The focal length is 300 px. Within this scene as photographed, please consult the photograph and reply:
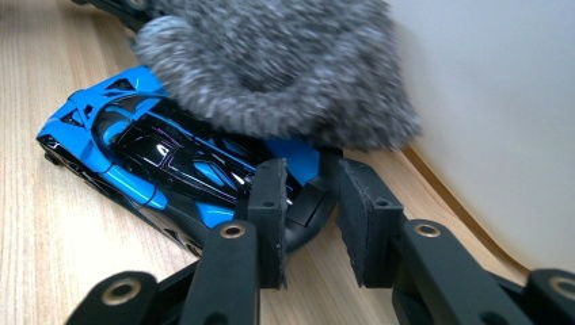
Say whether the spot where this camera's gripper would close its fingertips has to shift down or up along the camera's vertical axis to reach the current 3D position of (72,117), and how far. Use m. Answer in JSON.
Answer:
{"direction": "up", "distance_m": 0.027}

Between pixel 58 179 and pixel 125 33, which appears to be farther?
pixel 125 33

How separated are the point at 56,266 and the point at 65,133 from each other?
0.056m

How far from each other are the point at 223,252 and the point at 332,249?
7.9cm

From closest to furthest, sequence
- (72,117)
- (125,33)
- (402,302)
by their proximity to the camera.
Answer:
(402,302) < (72,117) < (125,33)

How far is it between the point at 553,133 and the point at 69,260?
20.4 centimetres

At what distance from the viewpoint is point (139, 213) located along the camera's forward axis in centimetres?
12.8

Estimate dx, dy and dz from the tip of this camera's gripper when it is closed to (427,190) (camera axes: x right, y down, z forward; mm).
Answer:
(63, 8, 38)

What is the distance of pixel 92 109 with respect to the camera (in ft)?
0.443

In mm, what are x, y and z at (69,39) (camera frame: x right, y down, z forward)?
(-158, -90, 213)

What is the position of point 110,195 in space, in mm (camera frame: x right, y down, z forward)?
(-77, 15, 129)

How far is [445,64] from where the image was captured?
0.146 m

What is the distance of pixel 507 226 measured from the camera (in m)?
0.134

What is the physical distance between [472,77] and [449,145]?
35mm

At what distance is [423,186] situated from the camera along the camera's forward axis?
152mm

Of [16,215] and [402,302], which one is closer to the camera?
[402,302]

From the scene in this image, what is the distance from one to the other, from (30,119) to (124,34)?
0.092 m

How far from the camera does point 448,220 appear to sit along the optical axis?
141 mm

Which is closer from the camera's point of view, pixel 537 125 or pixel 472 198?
pixel 537 125

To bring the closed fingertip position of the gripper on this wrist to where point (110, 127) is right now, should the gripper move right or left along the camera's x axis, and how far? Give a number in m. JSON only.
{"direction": "left", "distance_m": 0.088}

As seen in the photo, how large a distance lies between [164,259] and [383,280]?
0.091m

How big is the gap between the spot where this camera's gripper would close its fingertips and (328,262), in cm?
4.1

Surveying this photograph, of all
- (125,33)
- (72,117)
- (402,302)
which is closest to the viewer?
(402,302)

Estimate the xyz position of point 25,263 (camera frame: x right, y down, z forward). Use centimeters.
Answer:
(-11.0, 4.2, 12.3)

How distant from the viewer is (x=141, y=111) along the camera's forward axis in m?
0.134

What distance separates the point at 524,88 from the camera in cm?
12.0

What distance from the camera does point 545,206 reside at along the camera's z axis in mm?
123
